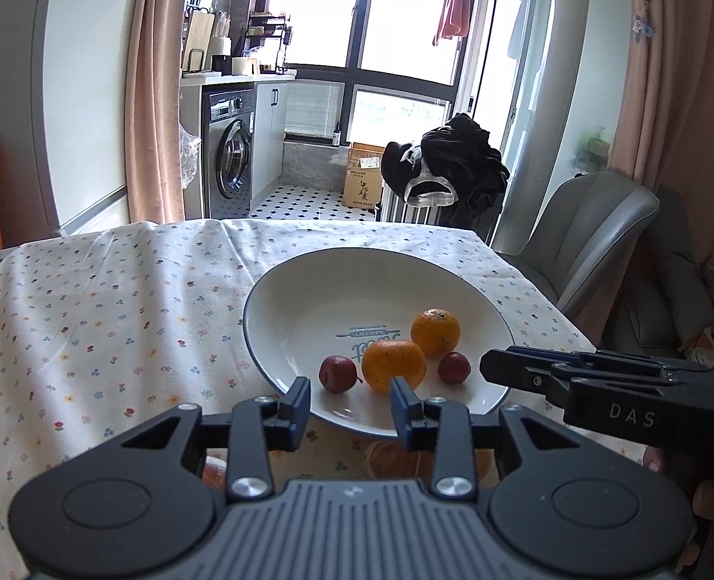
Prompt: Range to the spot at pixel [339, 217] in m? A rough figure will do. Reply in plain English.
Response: Maybe 2.33 m.

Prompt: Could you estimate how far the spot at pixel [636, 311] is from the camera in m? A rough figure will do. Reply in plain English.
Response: Somewhere near 0.99 m.

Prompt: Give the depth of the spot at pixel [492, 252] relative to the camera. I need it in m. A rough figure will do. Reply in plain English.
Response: Somewhere near 0.49 m.

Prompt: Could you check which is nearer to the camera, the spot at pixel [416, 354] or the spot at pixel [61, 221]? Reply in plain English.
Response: Pretty sure it's the spot at pixel [416, 354].

